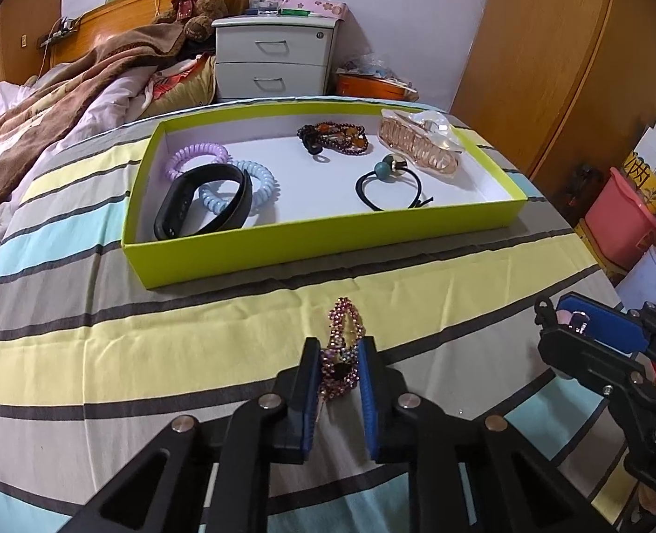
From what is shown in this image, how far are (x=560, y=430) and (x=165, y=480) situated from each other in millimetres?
195

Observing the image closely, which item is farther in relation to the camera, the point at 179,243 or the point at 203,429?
the point at 179,243

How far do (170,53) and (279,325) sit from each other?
1.053 metres

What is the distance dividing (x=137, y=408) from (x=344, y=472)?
0.096m

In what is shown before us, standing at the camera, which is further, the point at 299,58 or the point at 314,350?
the point at 299,58

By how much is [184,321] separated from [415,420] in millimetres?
114

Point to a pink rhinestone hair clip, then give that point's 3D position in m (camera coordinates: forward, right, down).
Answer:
[344, 324], at (0.136, 0.008, 0.028)

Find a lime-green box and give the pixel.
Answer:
(319, 240)

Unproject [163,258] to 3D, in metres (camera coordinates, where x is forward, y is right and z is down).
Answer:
(0.121, -0.079, -0.004)

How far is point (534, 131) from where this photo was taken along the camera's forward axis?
1.874 ft

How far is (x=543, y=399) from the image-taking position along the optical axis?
121 mm

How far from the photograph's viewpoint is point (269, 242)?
0.451ft

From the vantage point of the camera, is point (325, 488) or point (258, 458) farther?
point (325, 488)

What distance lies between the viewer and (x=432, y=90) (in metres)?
1.170

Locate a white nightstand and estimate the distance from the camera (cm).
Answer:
(272, 58), 74.9 cm

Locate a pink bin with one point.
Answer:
(622, 221)

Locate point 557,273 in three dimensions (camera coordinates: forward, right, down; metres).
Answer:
(0.189, 0.198, 0.005)

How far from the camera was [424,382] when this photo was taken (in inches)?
4.96

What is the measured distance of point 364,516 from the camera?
8.4 cm

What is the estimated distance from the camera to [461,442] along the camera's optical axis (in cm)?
6.1

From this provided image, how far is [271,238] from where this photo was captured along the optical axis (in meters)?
0.135
